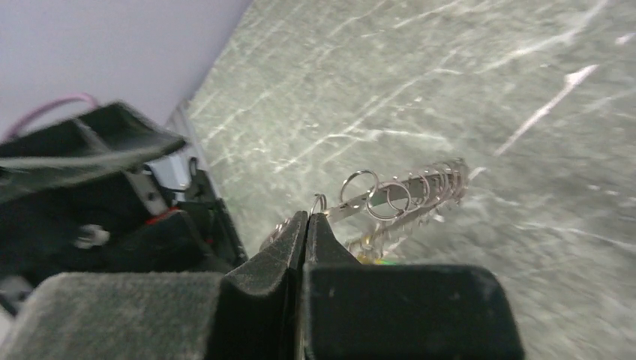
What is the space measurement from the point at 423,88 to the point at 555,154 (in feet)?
0.46

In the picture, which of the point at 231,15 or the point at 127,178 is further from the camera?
the point at 231,15

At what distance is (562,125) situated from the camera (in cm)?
26.5

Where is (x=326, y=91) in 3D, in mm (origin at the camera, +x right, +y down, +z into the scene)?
(4, -116, 437)

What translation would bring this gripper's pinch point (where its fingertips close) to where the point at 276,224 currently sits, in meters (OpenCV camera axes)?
(-0.061, 0.046, 0.307)

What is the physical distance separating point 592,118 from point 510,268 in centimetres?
13.6

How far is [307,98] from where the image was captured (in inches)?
18.07

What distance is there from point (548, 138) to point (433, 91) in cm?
11.7

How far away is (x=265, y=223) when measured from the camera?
471 mm

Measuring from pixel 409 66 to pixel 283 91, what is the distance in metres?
0.20

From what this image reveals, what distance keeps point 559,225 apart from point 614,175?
52 mm

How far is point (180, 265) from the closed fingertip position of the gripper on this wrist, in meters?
0.12

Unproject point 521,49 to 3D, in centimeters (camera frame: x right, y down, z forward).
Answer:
(18.0, -11.8, 29.4)

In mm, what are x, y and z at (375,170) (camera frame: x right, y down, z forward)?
(58, -9, 370)

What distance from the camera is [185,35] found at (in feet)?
1.95

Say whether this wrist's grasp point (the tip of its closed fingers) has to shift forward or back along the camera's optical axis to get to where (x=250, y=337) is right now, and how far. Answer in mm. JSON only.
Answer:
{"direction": "back", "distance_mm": 103}

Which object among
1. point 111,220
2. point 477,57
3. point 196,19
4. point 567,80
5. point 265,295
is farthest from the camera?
point 196,19

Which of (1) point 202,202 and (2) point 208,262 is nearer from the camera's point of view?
(2) point 208,262

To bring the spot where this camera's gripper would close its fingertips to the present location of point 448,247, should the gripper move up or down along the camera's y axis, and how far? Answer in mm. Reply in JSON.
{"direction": "down", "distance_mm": 46}

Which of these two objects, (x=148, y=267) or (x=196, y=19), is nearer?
(x=148, y=267)

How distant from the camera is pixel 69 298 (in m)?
0.03

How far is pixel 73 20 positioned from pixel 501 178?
636 millimetres

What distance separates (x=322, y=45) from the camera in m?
0.46

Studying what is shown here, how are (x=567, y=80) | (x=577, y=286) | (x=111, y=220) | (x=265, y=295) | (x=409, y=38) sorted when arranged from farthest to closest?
(x=409, y=38) > (x=567, y=80) > (x=577, y=286) > (x=111, y=220) > (x=265, y=295)

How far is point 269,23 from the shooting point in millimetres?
544

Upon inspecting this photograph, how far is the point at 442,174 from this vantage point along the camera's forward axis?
12.23 inches

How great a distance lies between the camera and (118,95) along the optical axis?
61.4 centimetres
